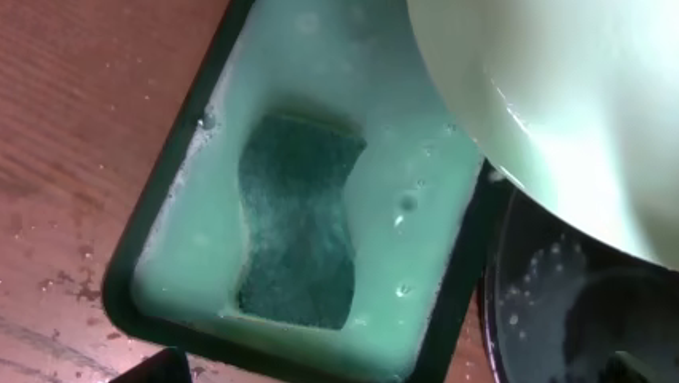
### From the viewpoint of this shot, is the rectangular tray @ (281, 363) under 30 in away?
Yes.

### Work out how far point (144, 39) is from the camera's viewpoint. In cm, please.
31.1 cm.

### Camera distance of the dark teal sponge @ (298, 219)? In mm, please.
310 mm.

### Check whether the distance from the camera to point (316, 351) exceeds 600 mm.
No.

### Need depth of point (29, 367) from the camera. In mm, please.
286 mm.

